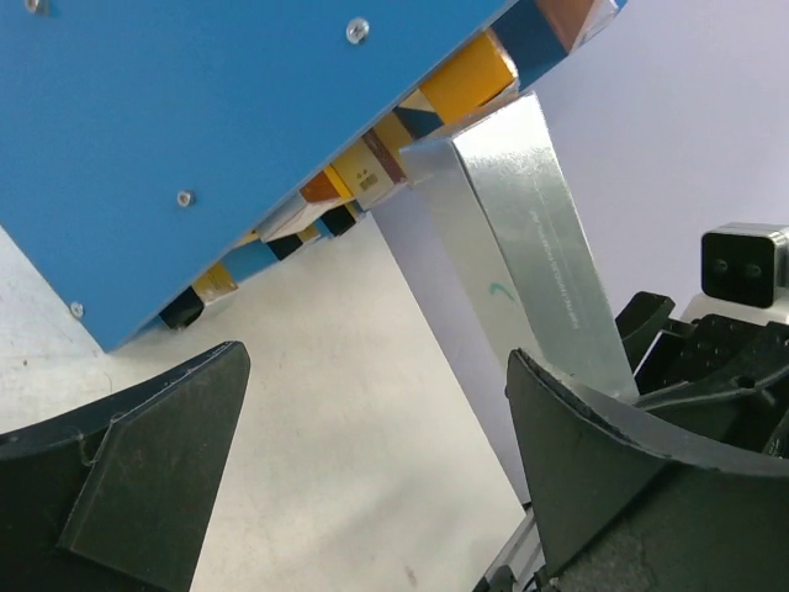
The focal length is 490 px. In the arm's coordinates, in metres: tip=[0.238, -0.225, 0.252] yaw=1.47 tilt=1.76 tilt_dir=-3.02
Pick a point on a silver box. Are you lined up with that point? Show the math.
Silver box: pixel (486, 173)
Spot straight below the gripper: (16, 591)
Offset right in the image ~ -0.010 m (as if seen from straight overhead; perspective puts the point's pixel right of the landing spot)
Offset up in the image ~ 0.044 m
Image right, in the arm's axes = (cos(yaw), sin(yaw)) = (cos(1.47), sin(1.47)) = (0.101, 0.995)
Image up, in the arm's axes = (-sin(yaw), cos(yaw)) = (-0.995, 0.101)
Move = offset right * image right + offset up * image up = -0.010 * (0.101, 0.995) + 0.044 * (-0.995, 0.101) = (-0.045, -0.006) m
Target = tip + move = (0.238, -0.225) + (-0.045, -0.006) = (0.193, -0.231) m
Length of the move = sqrt((-0.045)**2 + (-0.006)**2) = 0.045 m
Lined up (within 0.02 m)? 0.045 >= 0.02, so no
